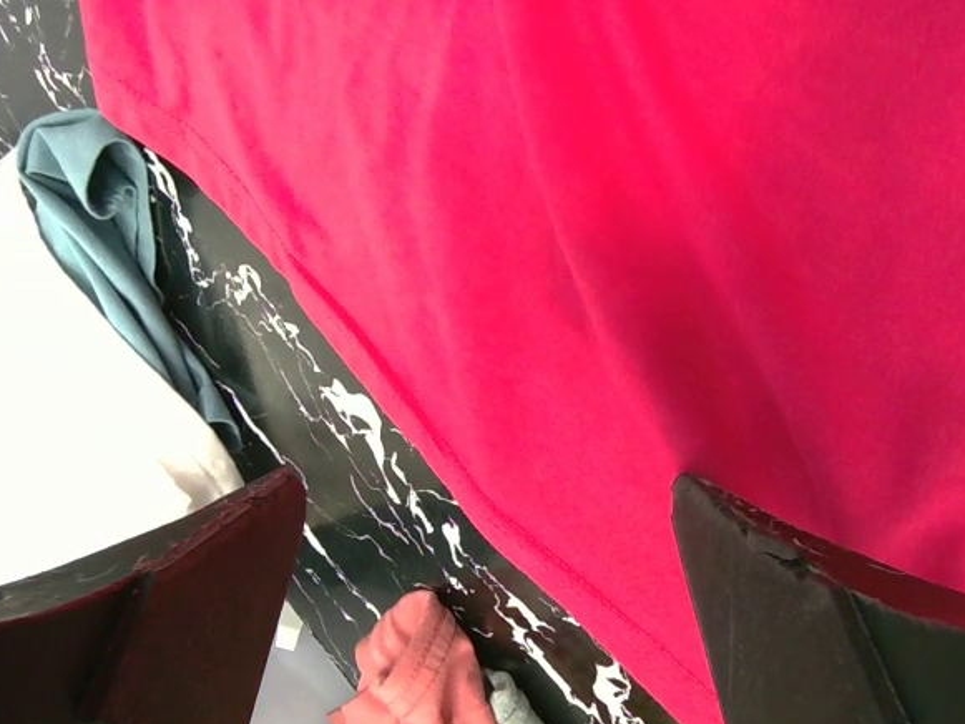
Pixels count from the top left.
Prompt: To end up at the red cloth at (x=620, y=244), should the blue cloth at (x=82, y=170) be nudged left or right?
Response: right

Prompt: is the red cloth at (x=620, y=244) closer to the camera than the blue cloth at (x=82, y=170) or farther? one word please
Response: closer

